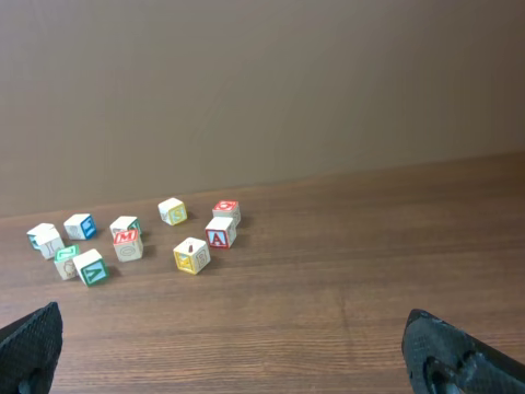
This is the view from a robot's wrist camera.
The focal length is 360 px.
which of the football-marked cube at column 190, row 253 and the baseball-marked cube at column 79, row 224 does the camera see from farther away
It's the baseball-marked cube.
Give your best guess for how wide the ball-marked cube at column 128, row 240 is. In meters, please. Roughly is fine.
I'd put it at 0.03 m.
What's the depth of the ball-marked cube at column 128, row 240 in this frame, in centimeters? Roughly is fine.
Roughly 47 cm from the viewpoint.
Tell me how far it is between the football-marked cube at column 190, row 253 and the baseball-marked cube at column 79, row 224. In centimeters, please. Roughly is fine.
That's roughly 22 cm.
